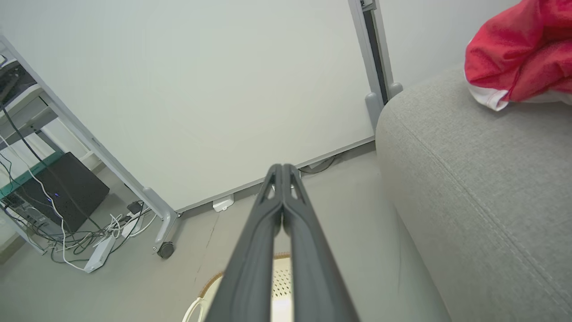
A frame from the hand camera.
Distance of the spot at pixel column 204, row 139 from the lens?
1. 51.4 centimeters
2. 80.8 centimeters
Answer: 2.
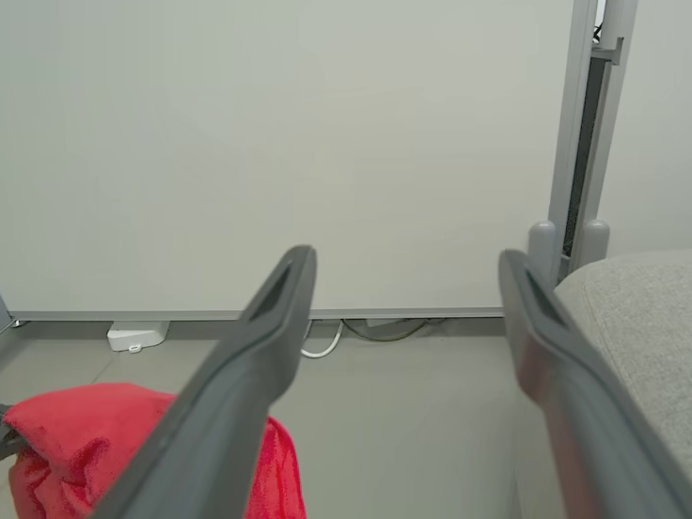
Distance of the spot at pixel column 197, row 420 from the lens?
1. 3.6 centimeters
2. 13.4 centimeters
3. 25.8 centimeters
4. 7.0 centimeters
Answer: 4.
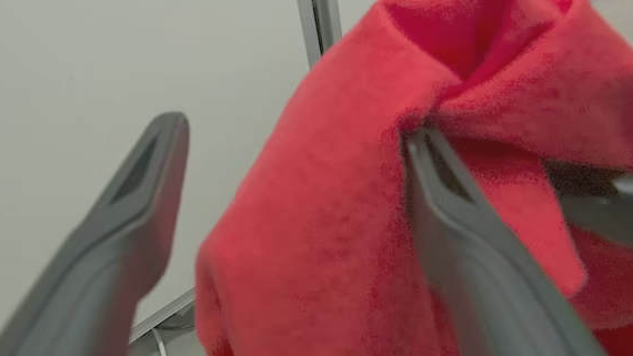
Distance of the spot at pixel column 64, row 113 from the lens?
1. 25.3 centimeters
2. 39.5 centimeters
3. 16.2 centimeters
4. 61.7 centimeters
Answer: 4.
